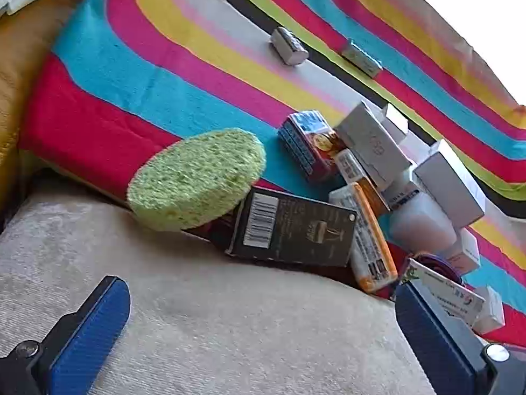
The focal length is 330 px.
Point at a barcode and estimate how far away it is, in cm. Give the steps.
Pixel: (262, 212)
Edges: (255, 246), (267, 195)
Apparent size = √((267 - 255)² + (246 - 195)²) = 52 px
True size ≈ 2.8 cm
Depth = focal length × true size / apparent size = 330 × 2.8 / 52 = 17.8 cm
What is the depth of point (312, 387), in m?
0.12
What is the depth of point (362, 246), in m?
0.20
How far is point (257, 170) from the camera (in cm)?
17.0
